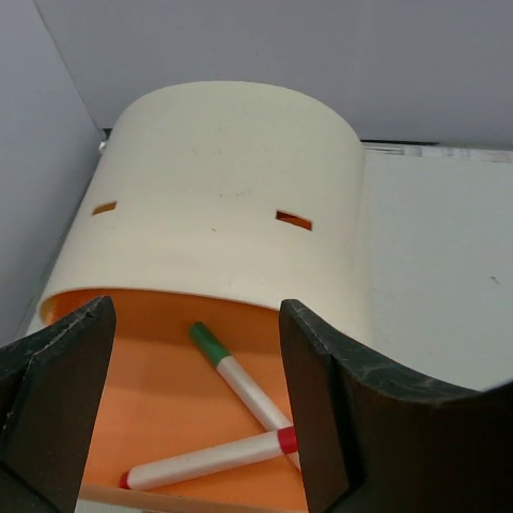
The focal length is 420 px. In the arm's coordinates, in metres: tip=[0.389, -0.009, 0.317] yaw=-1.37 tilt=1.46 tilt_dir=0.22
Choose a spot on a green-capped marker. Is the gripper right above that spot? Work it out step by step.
Green-capped marker: pixel (234, 374)
Where the gripper would land: (224, 397)
Error right in the image ≈ 0.007 m
Error up in the image ≈ 0.011 m
Image right, in the arm's axes = (cos(yaw), sin(yaw)) = (cos(-1.37), sin(-1.37)) = (0.199, -0.980)
Image up, in the arm's axes = (-sin(yaw), cos(yaw)) = (0.980, 0.199)
Move = error right × image right + error up × image up = 0.007 × (0.199, -0.980) + 0.011 × (0.980, 0.199) = (0.012, -0.005) m
Goal = tip + move = (0.389, -0.009) + (0.012, -0.005) = (0.401, -0.014) m
Distance to move = √(0.012² + (-0.005)²) = 0.013 m
Lined up (within 0.02 m)? 0.013 < 0.02, so yes
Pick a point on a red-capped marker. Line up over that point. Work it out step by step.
Red-capped marker: pixel (208, 461)
Where the gripper would land: (224, 397)
Error right in the image ≈ -0.007 m
Error up in the image ≈ -0.036 m
Image right, in the arm's axes = (cos(yaw), sin(yaw)) = (cos(-1.37), sin(-1.37)) = (0.199, -0.980)
Image up, in the arm's axes = (-sin(yaw), cos(yaw)) = (0.980, 0.199)
Move = error right × image right + error up × image up = -0.007 × (0.199, -0.980) + (-0.036) × (0.980, 0.199) = (-0.037, 0.000) m
Goal = tip + move = (0.389, -0.009) + (-0.037, 0.000) = (0.352, -0.009) m
Distance to move = √((-0.037)² + 0.000²) = 0.037 m
Lined up before the move (within 0.02 m)? 0.037 ≥ 0.02, so no
